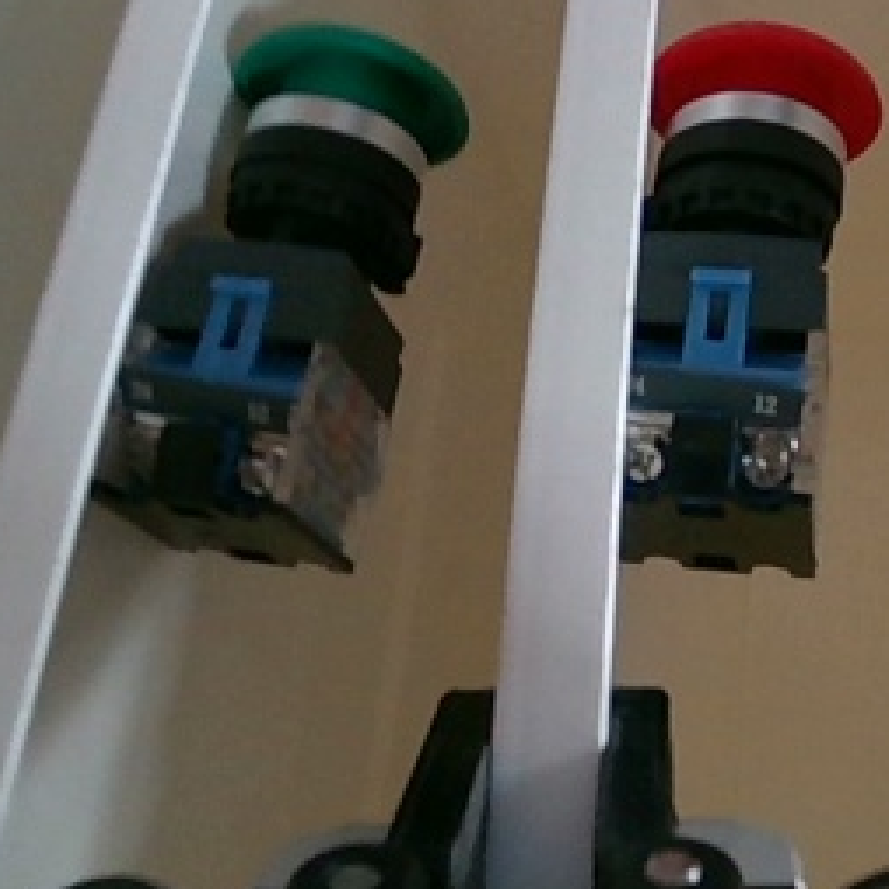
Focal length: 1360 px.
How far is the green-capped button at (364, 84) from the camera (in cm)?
20.6
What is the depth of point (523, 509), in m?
0.15
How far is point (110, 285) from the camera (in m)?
0.18
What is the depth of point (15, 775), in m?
0.16
